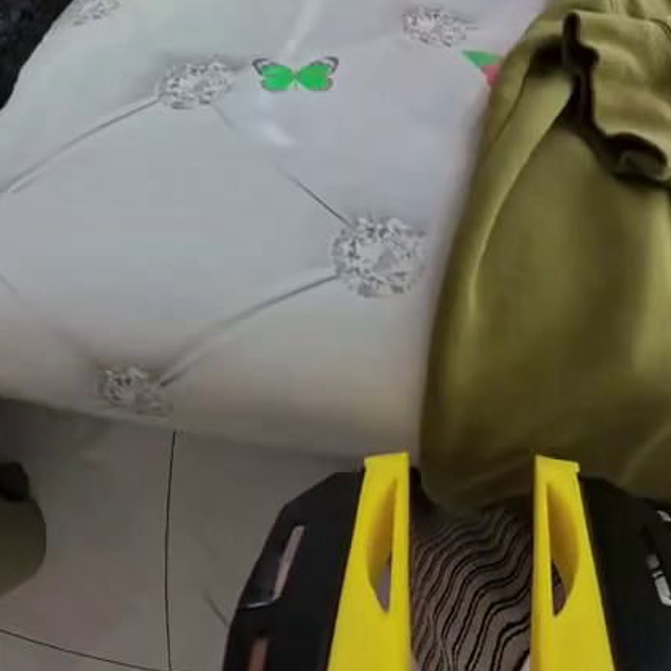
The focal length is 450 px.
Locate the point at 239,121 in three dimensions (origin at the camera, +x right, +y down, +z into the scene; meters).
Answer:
(-0.045, -0.092, 0.190)

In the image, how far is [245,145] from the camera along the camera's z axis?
18.7 cm

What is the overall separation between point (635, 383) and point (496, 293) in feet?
0.225

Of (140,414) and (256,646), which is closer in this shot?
(256,646)

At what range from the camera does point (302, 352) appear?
175 mm

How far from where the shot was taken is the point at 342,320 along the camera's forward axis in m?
0.174

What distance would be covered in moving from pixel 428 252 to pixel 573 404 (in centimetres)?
8.5

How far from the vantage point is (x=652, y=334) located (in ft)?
0.501

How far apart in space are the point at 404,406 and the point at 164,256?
0.112 meters

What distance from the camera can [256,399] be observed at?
18.2 cm

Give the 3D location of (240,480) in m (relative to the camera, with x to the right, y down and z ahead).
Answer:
(-0.219, 0.303, 0.962)

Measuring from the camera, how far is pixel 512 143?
18.0 cm

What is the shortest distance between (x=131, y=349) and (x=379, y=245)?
105 mm

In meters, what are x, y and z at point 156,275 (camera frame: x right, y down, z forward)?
(-0.070, -0.025, 0.177)

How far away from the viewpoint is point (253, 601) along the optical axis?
76 mm

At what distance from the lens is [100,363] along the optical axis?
0.182 m

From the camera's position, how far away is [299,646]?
65mm

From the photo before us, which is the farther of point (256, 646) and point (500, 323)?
point (500, 323)

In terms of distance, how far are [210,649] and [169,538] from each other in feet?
0.911

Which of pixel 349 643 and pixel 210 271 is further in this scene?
pixel 210 271

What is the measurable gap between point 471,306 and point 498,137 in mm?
79
